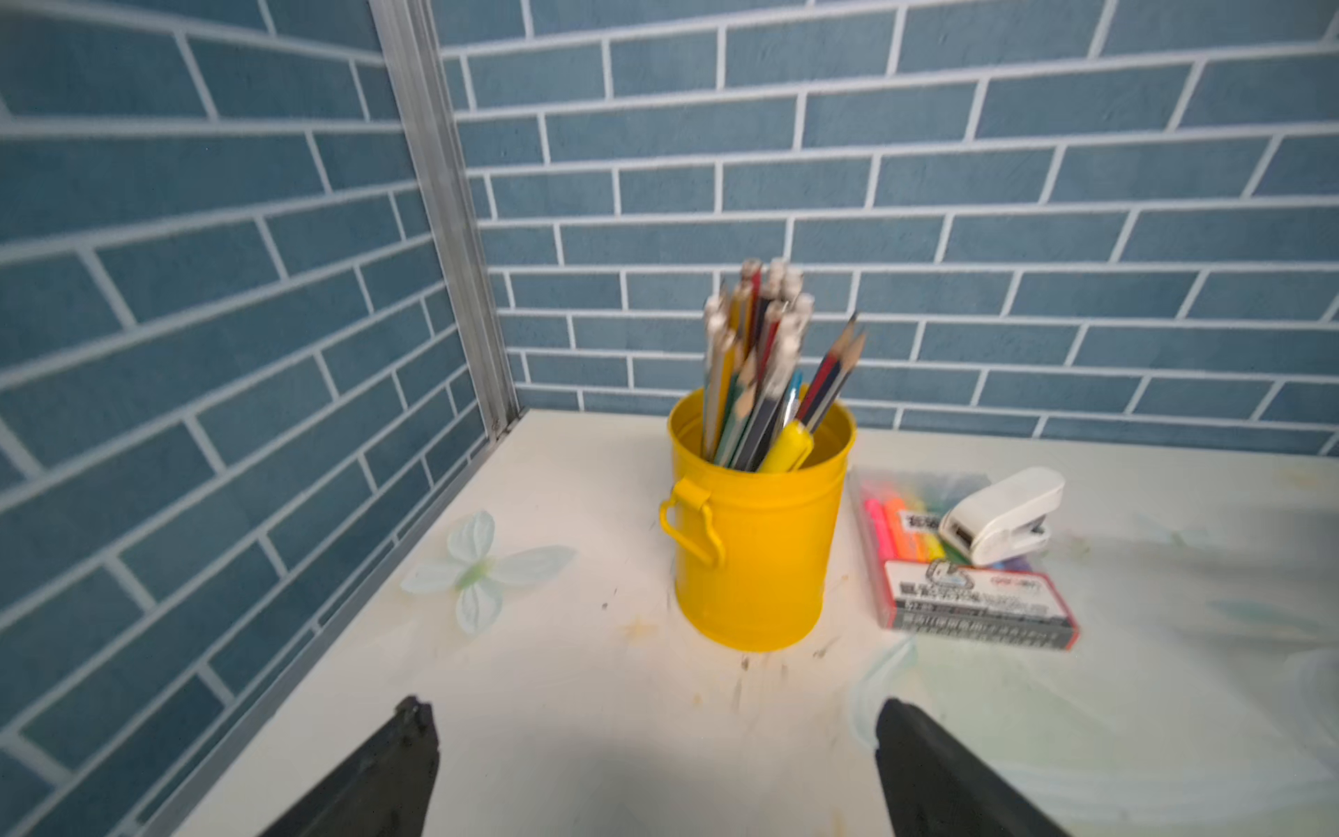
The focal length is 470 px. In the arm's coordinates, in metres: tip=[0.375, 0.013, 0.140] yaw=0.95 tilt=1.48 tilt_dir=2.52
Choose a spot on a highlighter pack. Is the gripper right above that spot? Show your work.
Highlighter pack: pixel (971, 589)
Going straight down, the gripper lands: below the picture
Offset right in the picture ≈ 0.177 m
Offset up in the picture ≈ 0.132 m
Picture right, in the arm's axes = (cos(yaw), sin(yaw)) = (cos(0.95), sin(0.95)) = (0.582, 0.813)
Picture up, in the arm's axes = (-sin(yaw), cos(yaw)) = (-0.813, 0.582)
Move = offset right × picture right + offset up × picture up = 0.177 × (0.582, 0.813) + 0.132 × (-0.813, 0.582) = (-0.004, 0.221) m
Target = tip + move = (0.375, 0.013) + (-0.004, 0.221) = (0.371, 0.234) m
Distance to move = √((-0.004)² + 0.221²) = 0.221 m
Lined up (within 0.02 m)? 0.221 ≥ 0.02, so no
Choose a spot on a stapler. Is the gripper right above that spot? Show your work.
Stapler: pixel (1003, 515)
Going straight down, the gripper lands: below the picture
Offset right in the picture ≈ 0.198 m
Offset up in the picture ≈ 0.154 m
Picture right, in the arm's axes = (cos(yaw), sin(yaw)) = (cos(0.95), sin(0.95)) = (0.582, 0.813)
Picture up, in the arm's axes = (-sin(yaw), cos(yaw)) = (-0.813, 0.582)
Move = offset right × picture right + offset up × picture up = 0.198 × (0.582, 0.813) + 0.154 × (-0.813, 0.582) = (-0.010, 0.251) m
Target = tip + move = (0.375, 0.013) + (-0.010, 0.251) = (0.365, 0.264) m
Distance to move = √((-0.010)² + 0.251²) = 0.251 m
Lined up (within 0.02 m)? 0.251 ≥ 0.02, so no
